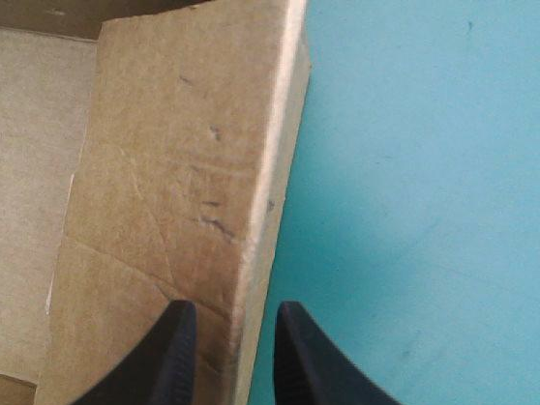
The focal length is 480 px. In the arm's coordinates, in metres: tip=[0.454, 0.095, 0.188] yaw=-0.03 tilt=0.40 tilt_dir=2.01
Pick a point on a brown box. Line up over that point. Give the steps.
Brown box: pixel (105, 176)
Where the gripper would land: (234, 335)
Gap right in the image ≈ -0.057 m
Gap up in the image ≈ 0.042 m
Image right, in the arm's axes = (cos(yaw), sin(yaw)) = (cos(-0.03), sin(-0.03)) = (1.000, -0.030)
Image up, in the arm's axes = (-sin(yaw), cos(yaw)) = (0.030, 1.000)
Move = gap right × image right + gap up × image up = -0.057 × (1.000, -0.030) + 0.042 × (0.030, 1.000) = (-0.056, 0.044) m
Goal = tip + move = (0.454, 0.095) + (-0.056, 0.044) = (0.398, 0.139) m
Length of the move = √((-0.056)² + 0.044²) = 0.071 m
Already lined up (within 0.02 m)? 0.071 ≥ 0.02, so no
